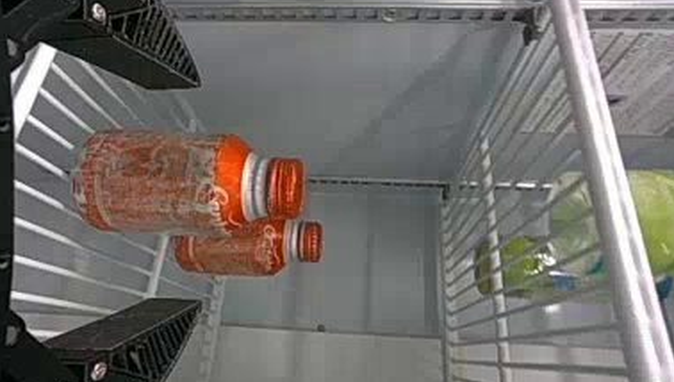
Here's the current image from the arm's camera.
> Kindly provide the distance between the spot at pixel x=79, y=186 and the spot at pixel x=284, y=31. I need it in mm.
It comes to 170 millimeters.
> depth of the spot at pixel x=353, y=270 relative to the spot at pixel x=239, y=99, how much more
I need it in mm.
By about 145 millimeters.
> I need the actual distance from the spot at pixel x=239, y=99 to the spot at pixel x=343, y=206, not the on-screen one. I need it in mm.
I'd say 229 millimeters.
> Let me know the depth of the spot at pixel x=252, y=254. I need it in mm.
Estimated at 337 millimeters.
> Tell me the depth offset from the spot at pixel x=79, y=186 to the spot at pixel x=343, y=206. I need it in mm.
Depth difference is 314 millimeters.
